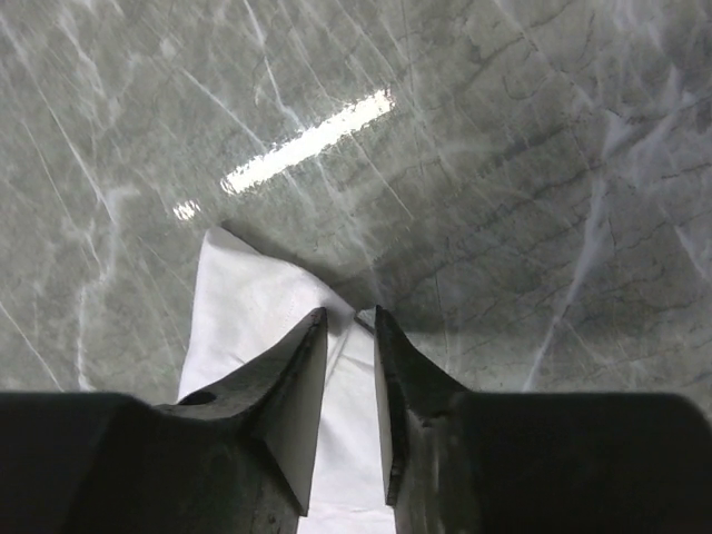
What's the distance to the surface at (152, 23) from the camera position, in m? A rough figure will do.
Roughly 0.13 m.

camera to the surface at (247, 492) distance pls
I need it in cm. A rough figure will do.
Approximately 6 cm.

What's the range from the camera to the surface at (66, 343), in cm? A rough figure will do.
Depth: 23 cm.

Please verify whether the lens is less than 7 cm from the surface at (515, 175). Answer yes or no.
no

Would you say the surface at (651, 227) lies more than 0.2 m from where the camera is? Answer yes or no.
no

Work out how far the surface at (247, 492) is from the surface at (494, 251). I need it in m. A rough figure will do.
Straight line: 0.09 m.

